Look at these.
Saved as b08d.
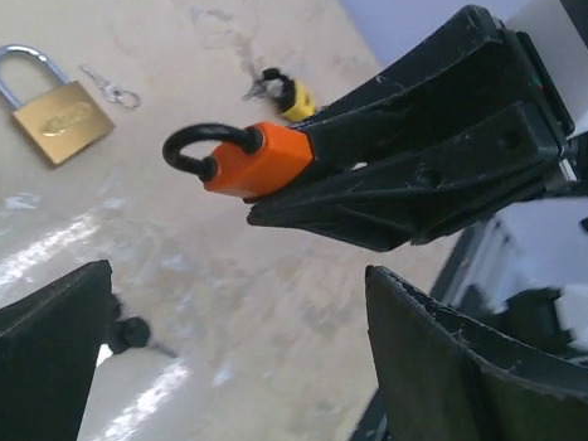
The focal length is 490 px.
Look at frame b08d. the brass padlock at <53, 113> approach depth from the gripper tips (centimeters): 22
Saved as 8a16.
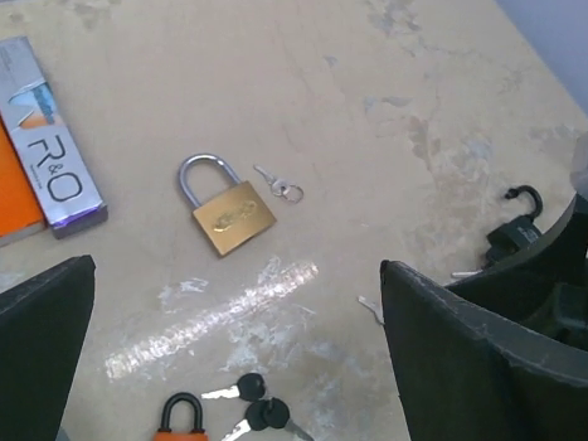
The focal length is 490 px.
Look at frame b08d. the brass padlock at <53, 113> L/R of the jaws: left
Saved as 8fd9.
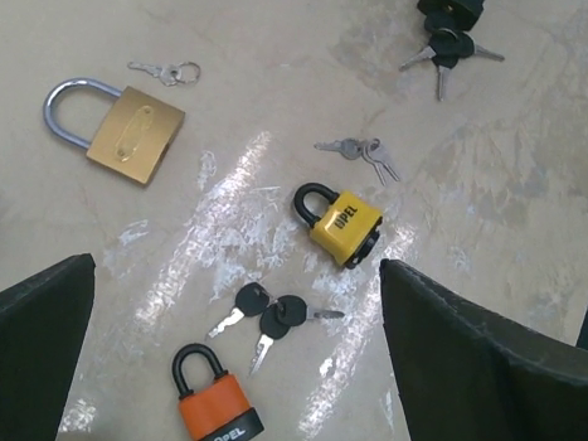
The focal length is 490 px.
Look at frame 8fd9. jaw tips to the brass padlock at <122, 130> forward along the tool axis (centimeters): 20
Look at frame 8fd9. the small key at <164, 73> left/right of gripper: left
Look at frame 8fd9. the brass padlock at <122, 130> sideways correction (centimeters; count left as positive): +10
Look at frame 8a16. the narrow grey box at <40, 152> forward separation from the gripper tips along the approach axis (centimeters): 22
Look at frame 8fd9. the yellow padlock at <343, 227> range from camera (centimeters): 36
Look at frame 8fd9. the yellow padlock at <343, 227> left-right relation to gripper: right
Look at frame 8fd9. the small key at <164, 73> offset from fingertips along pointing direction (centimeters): 26
